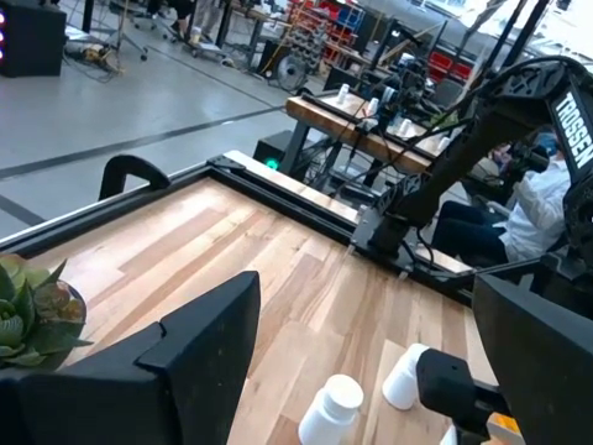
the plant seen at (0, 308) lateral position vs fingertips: 23.4 centimetres left
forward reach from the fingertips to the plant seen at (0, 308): 13.2 centimetres
